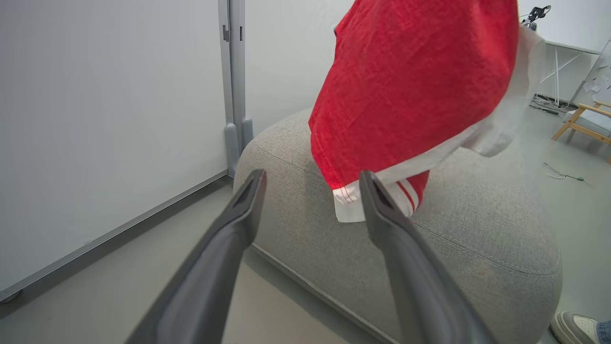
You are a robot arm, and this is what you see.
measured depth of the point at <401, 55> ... 20 centimetres
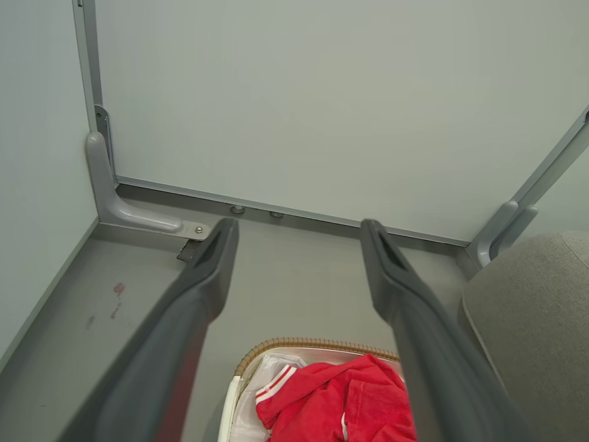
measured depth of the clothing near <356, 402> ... 39 centimetres
